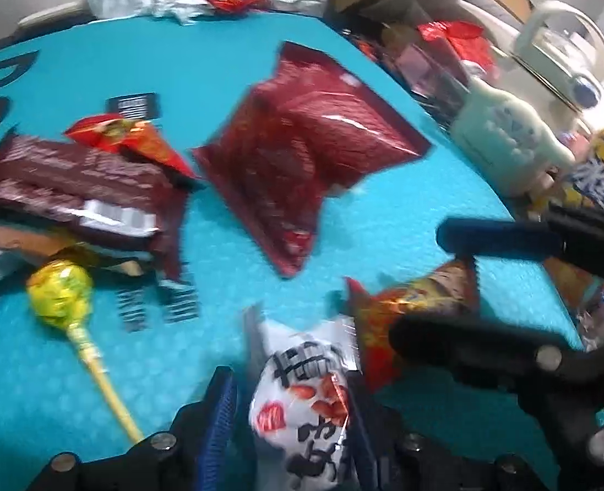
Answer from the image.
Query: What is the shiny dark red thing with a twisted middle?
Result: A wrapped candy or snack packet
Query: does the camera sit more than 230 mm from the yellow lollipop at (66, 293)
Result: No
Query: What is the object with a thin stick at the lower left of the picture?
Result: It is a lollipop in a yellow-green wrapper.
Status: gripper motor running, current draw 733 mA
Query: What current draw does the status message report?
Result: 733 mA
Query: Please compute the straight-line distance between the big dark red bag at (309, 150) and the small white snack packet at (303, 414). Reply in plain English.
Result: roughly 101 mm
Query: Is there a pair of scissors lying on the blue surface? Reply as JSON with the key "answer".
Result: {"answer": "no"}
